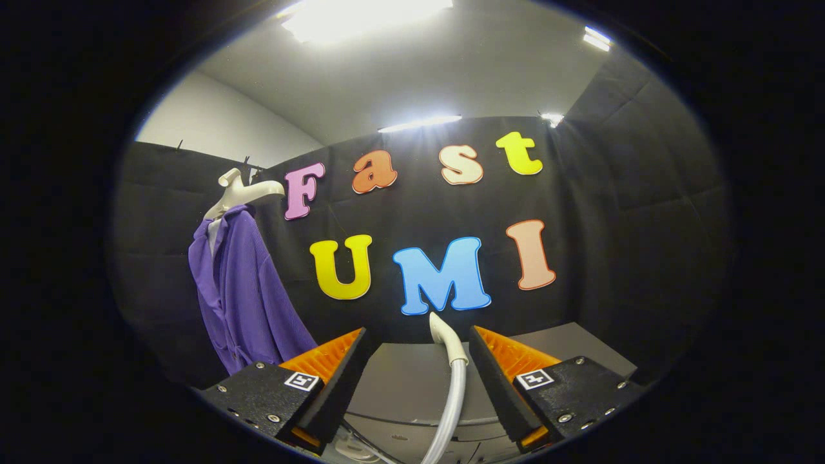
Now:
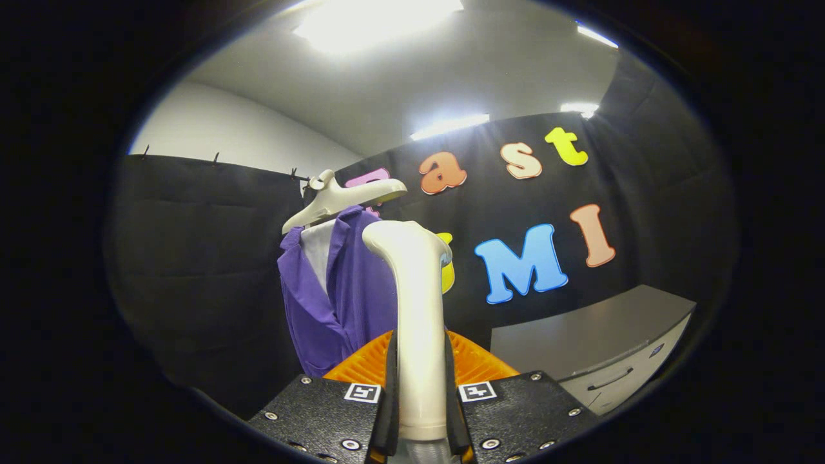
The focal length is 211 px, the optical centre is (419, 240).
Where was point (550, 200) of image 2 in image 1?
[486, 210]
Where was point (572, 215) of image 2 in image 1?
[509, 230]
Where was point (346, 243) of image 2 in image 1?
[225, 239]
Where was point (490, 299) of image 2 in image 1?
[404, 310]
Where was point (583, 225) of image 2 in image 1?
[520, 242]
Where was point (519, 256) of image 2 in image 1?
[438, 269]
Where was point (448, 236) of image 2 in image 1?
[368, 238]
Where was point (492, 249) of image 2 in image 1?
[410, 258]
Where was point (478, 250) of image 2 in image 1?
[396, 257]
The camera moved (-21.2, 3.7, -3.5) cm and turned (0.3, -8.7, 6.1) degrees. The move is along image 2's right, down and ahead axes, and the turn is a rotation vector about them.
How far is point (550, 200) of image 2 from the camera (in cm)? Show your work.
In image 1: (486, 210)
Lens distortion: too large to triangulate
Depth ~ 77.0 cm
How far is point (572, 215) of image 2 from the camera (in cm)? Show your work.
In image 1: (509, 230)
Lens distortion: too large to triangulate
Depth ~ 71.2 cm
